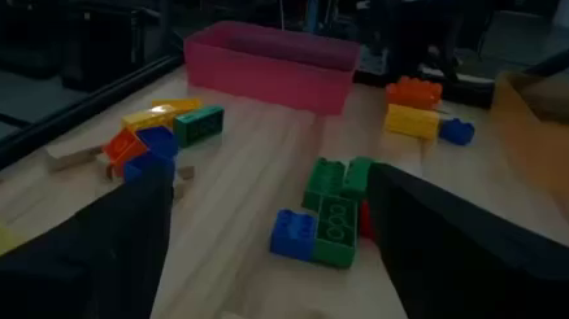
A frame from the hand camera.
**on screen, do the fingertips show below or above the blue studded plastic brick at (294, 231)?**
The fingertips appear above the blue studded plastic brick at (294, 231) in the image.

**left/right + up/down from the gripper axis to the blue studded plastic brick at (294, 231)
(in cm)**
Aligning the claw with the blue studded plastic brick at (294, 231) in the gripper's frame takes 3 cm to the right and 14 cm down.

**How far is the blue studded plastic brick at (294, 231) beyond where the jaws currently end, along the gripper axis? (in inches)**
The forward distance from the fingertips along the tool axis to the blue studded plastic brick at (294, 231) is 7 in.

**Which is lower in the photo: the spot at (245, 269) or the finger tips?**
The spot at (245, 269) is lower in the photo.

